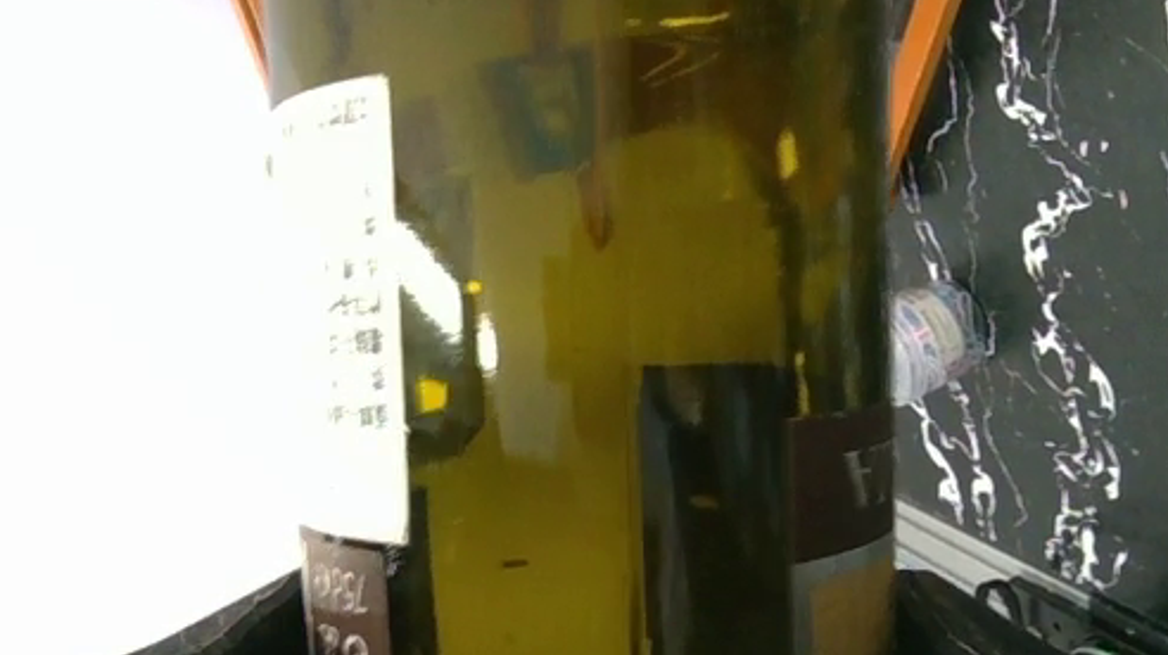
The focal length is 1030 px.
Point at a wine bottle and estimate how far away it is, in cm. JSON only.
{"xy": [582, 77], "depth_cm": 9.9}
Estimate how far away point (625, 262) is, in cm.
10.2
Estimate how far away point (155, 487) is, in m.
0.64
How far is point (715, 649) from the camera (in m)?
0.11
